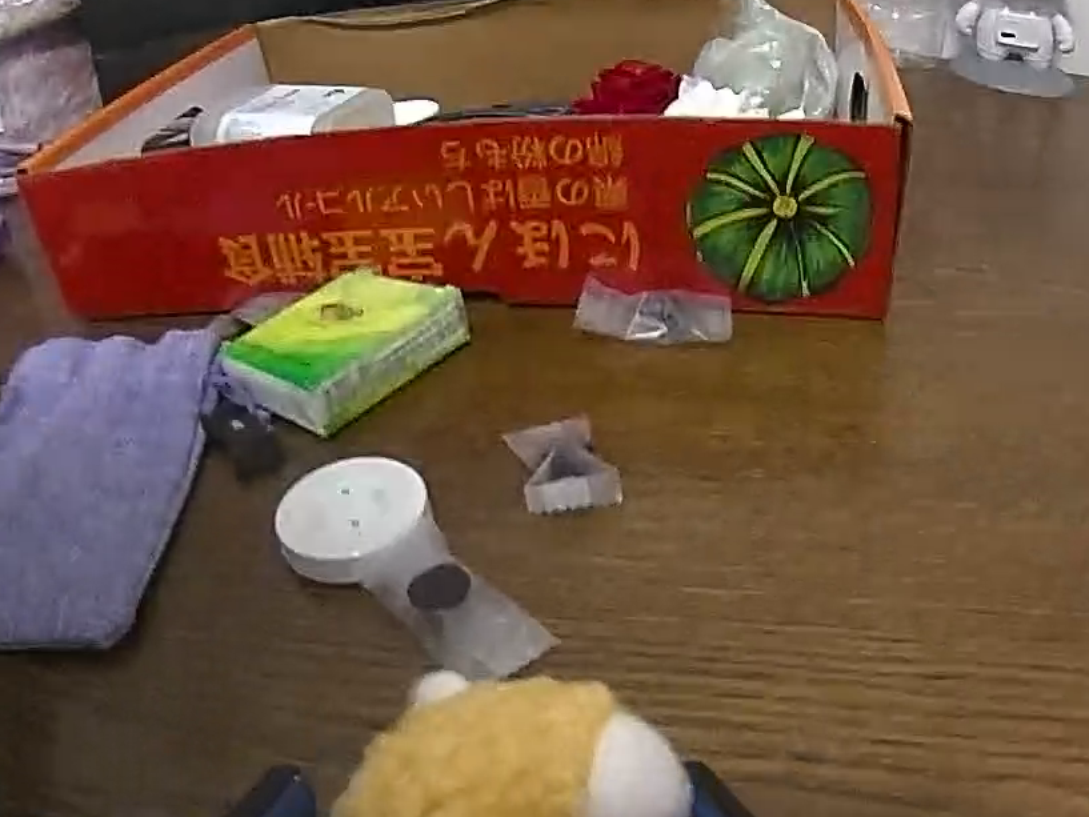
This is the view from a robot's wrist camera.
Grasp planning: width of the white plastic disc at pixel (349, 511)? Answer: About 0.040 m.
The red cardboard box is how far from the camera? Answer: About 0.276 m.
